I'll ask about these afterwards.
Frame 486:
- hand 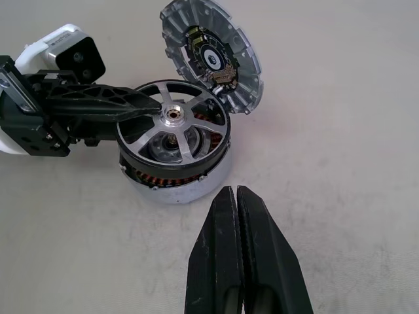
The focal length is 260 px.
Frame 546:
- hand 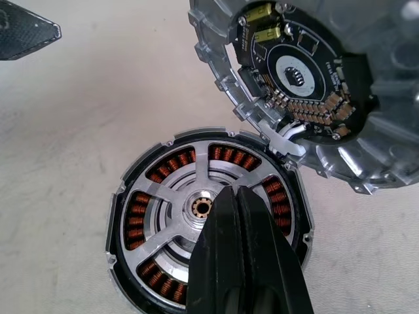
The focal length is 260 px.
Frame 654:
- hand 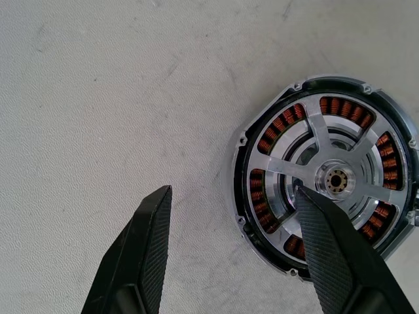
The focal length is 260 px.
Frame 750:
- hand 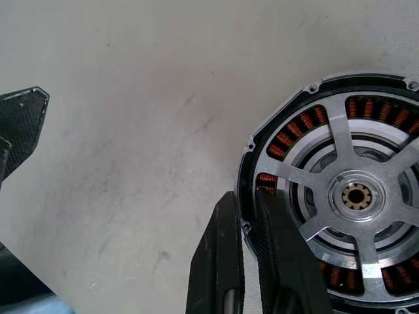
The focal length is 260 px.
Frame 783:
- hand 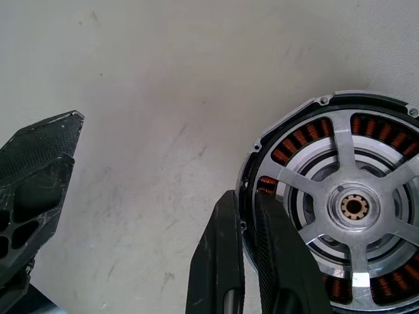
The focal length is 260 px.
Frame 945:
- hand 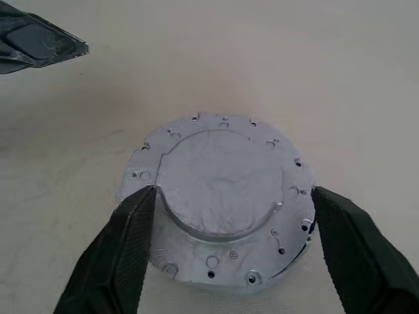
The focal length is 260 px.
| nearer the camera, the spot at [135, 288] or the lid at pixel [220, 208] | the spot at [135, 288] |
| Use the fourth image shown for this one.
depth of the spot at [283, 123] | 95 mm |
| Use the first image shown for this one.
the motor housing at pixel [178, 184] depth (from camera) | 181 mm |
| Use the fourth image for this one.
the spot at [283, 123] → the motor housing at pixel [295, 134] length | 6 mm |
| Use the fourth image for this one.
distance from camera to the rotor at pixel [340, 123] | 88 mm |
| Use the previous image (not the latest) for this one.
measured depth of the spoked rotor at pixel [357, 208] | 88 mm |
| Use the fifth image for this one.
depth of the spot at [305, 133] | 97 mm |
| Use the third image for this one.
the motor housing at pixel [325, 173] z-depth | 116 mm |
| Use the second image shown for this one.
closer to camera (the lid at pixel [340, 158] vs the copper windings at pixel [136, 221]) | the lid |
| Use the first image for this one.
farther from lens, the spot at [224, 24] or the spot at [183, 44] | the spot at [183, 44] |
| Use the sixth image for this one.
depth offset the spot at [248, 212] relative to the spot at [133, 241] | 23 mm |
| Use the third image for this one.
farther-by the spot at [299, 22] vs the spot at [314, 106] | 24 mm |
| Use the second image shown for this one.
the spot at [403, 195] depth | 132 mm |
